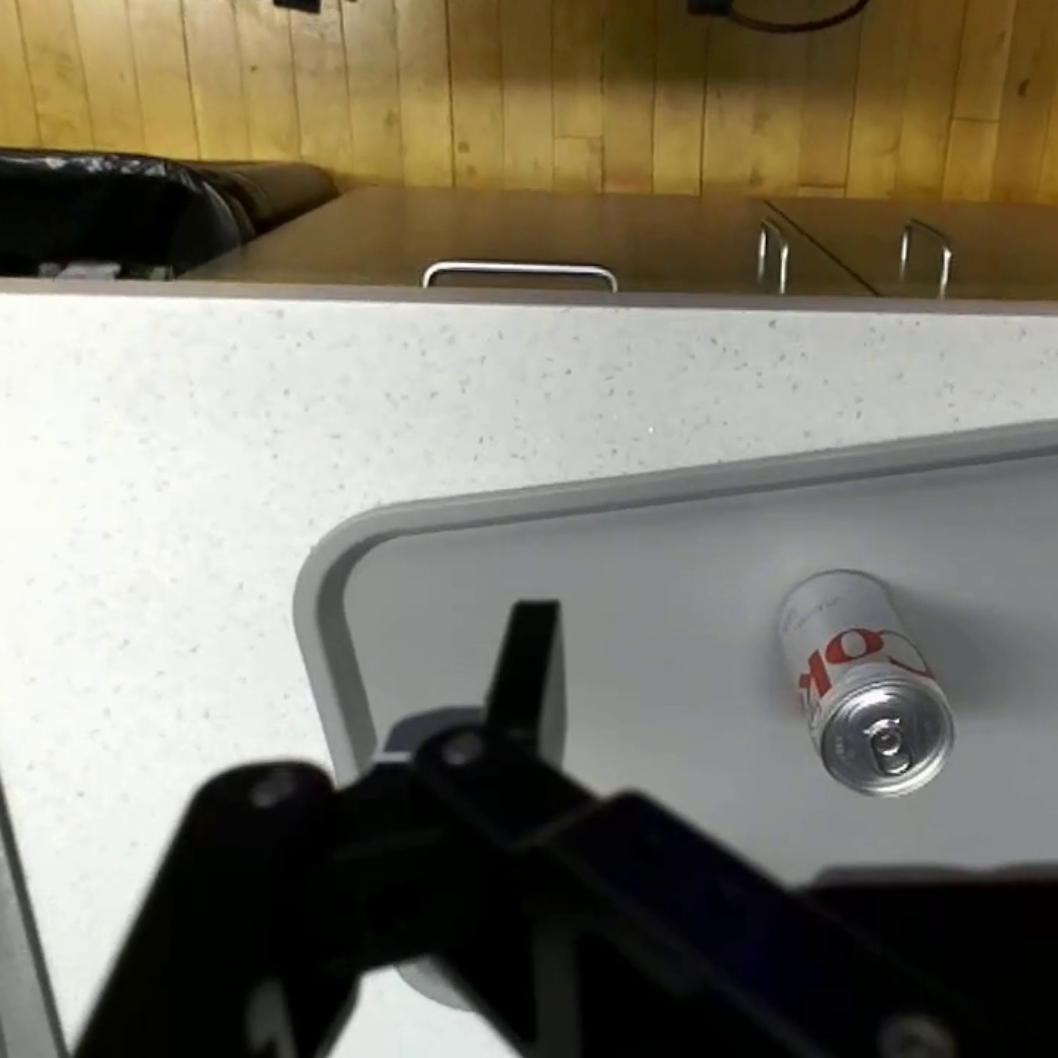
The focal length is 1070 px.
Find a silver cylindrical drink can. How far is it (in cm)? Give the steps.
Position in the image: (872, 700)
Edge pixels: (804, 712), (921, 654)
Size in the image = sqrt((921 - 804)**2 + (712 - 654)**2) = 131 px
True size ~ 5.3 cm
Depth = focal length * true size / size in the image = 1070 * 5.3 / 131 = 43.3 cm
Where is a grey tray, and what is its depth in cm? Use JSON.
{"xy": [1016, 523], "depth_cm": 51.0}
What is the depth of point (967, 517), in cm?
50.8
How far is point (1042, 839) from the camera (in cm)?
58.4
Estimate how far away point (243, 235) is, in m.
0.812
